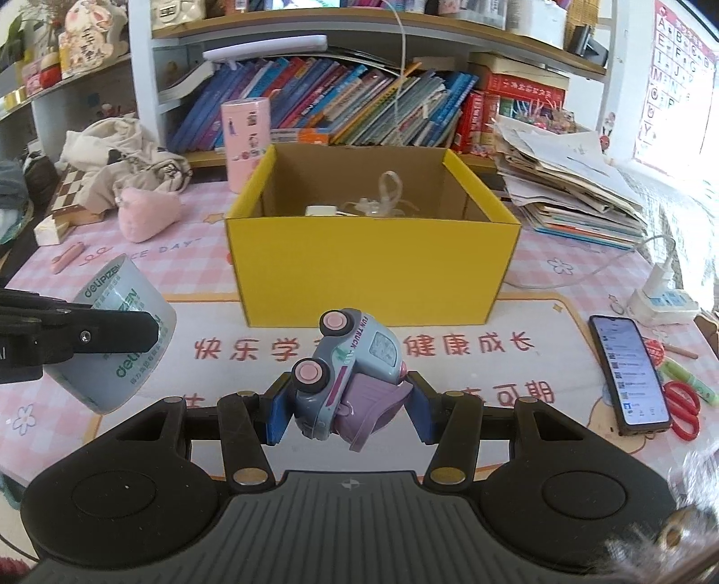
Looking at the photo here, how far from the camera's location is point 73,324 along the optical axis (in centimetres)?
9.4

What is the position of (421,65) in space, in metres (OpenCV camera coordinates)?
(0.155, -0.485, 0.563)

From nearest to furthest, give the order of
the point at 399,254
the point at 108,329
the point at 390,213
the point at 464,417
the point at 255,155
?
1. the point at 464,417
2. the point at 108,329
3. the point at 399,254
4. the point at 390,213
5. the point at 255,155

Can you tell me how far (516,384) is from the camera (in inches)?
10.79

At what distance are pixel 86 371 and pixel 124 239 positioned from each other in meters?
0.426

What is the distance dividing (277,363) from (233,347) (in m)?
0.048

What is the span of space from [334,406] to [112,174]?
0.608m

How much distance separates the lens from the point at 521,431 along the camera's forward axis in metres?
0.068

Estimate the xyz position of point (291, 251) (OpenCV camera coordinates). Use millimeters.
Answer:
(-43, -37, 261)

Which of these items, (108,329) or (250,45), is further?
(250,45)

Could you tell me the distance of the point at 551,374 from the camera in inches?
11.05

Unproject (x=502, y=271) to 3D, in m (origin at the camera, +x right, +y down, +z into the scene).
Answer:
(0.141, -0.026, 0.282)

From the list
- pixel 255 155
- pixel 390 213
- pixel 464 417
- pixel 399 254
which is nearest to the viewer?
pixel 464 417

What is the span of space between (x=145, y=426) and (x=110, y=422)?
9.15 inches

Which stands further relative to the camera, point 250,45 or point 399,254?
point 250,45

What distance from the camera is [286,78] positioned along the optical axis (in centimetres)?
55.3

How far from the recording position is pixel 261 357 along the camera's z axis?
29.2cm

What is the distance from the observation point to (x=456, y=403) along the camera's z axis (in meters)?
0.092

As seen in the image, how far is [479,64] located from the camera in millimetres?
569

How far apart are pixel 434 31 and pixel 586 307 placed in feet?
1.906

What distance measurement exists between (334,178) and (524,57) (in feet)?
1.788

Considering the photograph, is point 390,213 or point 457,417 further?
point 390,213

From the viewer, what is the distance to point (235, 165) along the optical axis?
51.6 centimetres
